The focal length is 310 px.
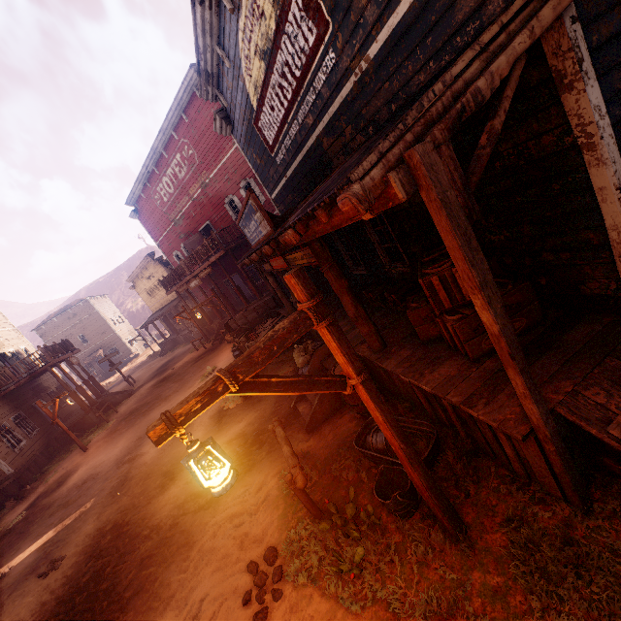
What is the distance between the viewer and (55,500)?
38.8 feet

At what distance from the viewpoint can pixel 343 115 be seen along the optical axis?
5402mm

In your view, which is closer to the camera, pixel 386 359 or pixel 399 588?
pixel 399 588

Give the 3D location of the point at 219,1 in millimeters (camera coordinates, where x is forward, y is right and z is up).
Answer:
(6582, -1923, 6551)

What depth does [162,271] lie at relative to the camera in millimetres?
29750

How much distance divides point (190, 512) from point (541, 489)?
20.7 feet

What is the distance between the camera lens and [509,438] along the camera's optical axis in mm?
3246

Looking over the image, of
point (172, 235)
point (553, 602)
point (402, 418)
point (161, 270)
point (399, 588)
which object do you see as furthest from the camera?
point (161, 270)

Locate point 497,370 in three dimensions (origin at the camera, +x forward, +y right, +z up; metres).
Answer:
(3.71, 2.23, -0.71)

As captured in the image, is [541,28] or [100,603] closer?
[541,28]

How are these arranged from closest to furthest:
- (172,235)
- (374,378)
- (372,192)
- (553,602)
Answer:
1. (372,192)
2. (553,602)
3. (374,378)
4. (172,235)

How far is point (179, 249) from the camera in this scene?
26.1 metres

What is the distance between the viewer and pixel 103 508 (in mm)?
8914

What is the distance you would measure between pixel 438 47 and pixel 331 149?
3147 mm

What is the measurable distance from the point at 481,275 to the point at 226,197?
765 inches

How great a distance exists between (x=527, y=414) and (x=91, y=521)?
36.4ft

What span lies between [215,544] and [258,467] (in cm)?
151

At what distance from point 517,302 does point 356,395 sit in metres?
3.06

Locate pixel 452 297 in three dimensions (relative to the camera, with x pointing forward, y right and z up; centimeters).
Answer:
(415, 190, 18)

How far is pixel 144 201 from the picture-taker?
25000 millimetres

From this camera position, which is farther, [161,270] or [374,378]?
[161,270]

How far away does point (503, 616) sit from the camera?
2.67m

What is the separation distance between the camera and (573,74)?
2.60 metres
